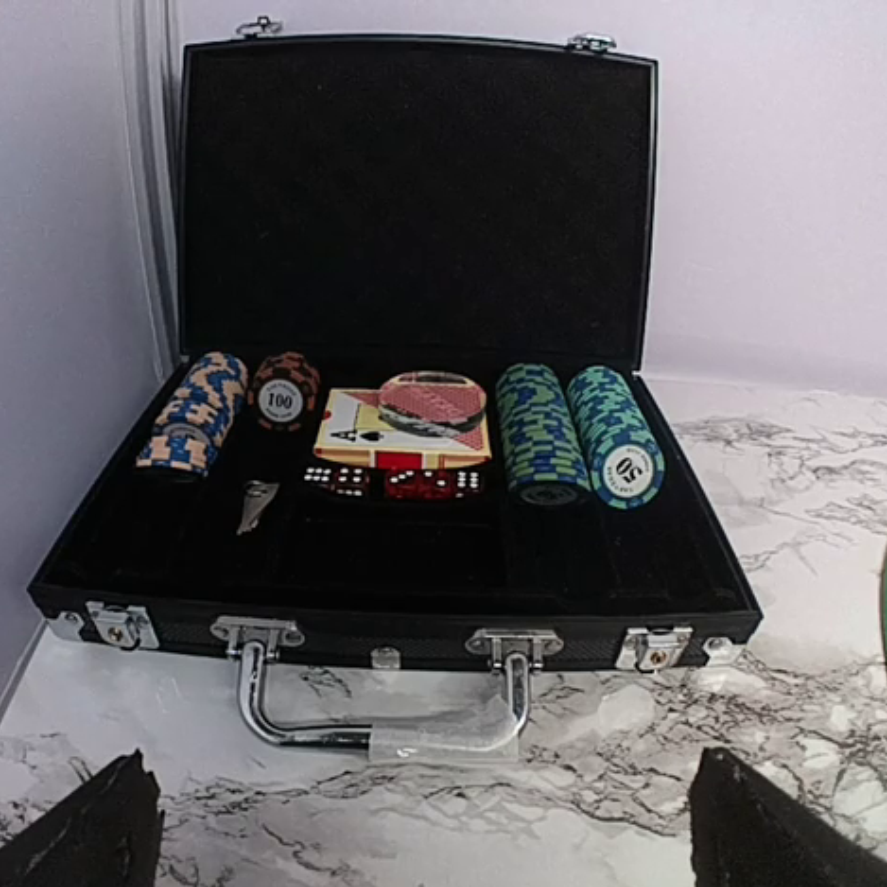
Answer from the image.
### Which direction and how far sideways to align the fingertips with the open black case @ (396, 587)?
left: 0.010 m

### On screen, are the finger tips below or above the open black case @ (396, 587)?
below

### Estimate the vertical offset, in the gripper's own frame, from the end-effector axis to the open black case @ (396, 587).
down: 0.068 m

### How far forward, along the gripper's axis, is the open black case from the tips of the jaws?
0.156 m

